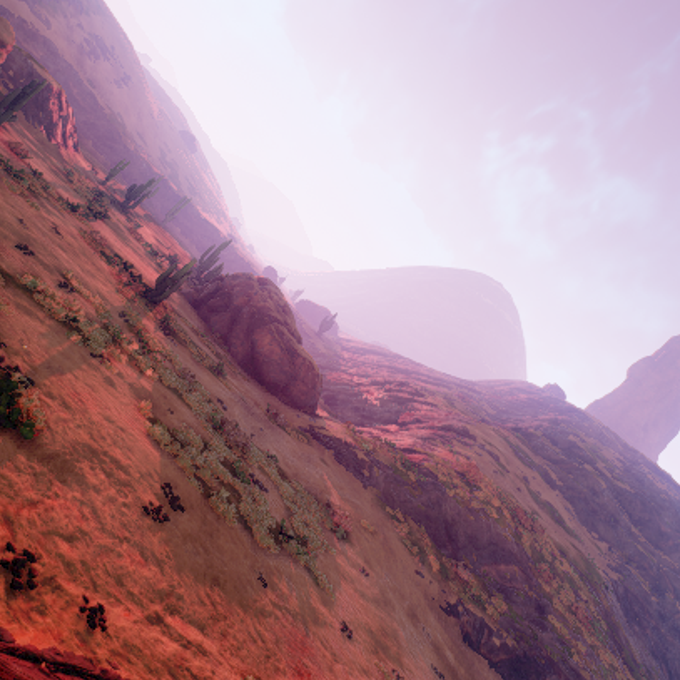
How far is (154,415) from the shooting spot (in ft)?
49.7

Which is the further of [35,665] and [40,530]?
[40,530]

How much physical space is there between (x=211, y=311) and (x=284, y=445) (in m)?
12.2

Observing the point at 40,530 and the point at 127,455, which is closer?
the point at 40,530

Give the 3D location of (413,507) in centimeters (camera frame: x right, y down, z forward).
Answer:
(394, 896, 3120)

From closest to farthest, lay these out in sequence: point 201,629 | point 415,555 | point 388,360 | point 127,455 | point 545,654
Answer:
point 201,629 < point 127,455 < point 415,555 < point 545,654 < point 388,360

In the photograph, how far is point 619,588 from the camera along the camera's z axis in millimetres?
47364

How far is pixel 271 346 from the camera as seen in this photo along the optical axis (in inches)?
1310

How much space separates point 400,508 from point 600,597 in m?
19.3

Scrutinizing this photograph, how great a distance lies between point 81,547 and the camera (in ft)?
28.1

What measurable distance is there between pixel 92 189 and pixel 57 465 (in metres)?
32.1

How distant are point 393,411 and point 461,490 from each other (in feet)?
63.5

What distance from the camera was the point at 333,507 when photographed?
2345 cm

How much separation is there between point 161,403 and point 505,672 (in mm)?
21128

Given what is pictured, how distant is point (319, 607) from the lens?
15.1 meters

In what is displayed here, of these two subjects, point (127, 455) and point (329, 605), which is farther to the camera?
point (329, 605)

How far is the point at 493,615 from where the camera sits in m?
28.6

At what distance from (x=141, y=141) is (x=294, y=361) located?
2126 inches

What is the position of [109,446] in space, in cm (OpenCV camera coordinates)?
(-500, 224, 1166)

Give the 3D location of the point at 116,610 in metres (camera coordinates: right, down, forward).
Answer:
(-3.22, 3.80, 8.03)

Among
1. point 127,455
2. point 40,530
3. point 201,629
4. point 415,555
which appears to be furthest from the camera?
point 415,555

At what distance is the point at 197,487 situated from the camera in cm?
1399

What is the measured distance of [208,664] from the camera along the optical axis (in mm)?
8808
